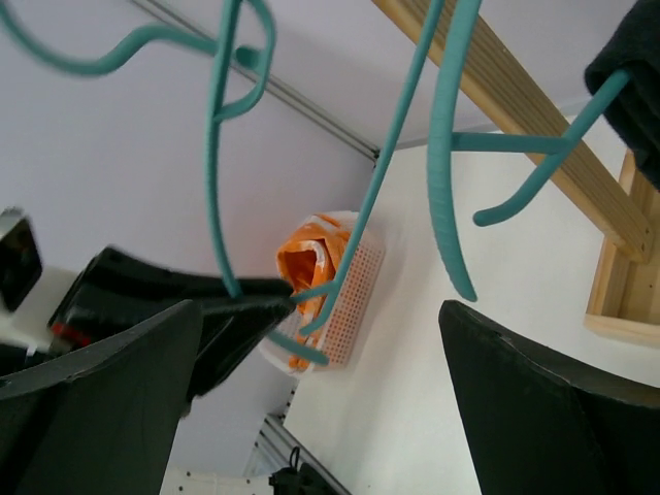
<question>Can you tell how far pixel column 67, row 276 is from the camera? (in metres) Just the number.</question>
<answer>0.228</answer>
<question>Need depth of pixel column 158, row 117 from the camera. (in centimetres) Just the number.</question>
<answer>81.4</answer>
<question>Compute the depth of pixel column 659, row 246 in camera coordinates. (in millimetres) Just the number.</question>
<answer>467</answer>
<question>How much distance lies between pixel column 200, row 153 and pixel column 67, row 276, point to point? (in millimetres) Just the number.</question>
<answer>689</answer>
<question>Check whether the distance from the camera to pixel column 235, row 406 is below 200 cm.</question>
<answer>Yes.</answer>
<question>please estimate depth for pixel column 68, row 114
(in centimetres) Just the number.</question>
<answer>73.5</answer>
